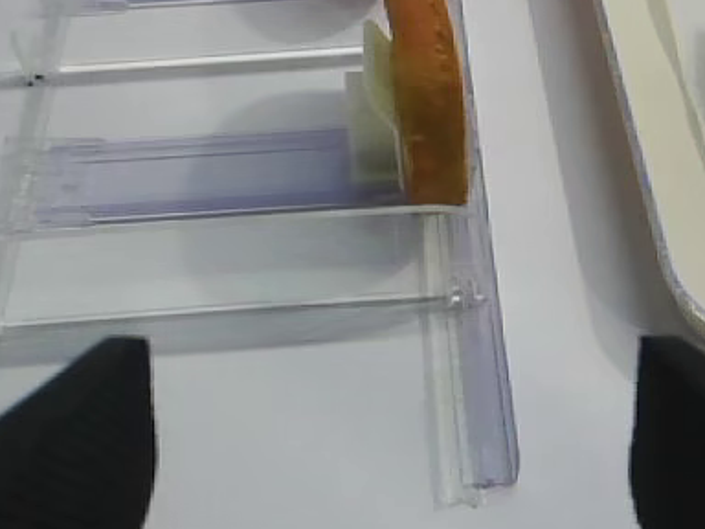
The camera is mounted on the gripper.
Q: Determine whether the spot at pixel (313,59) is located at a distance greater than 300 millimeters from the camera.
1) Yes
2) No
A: 1) Yes
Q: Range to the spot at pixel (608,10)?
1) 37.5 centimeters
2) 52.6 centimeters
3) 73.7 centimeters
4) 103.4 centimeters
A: 1) 37.5 centimeters
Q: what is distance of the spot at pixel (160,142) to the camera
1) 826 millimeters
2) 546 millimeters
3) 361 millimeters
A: 3) 361 millimeters
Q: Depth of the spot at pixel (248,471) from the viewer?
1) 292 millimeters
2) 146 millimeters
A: 1) 292 millimeters
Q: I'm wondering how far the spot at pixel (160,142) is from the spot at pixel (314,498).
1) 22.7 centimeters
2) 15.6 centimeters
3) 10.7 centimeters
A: 2) 15.6 centimeters
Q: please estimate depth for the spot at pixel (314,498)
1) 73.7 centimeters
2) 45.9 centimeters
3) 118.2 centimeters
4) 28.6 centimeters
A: 4) 28.6 centimeters
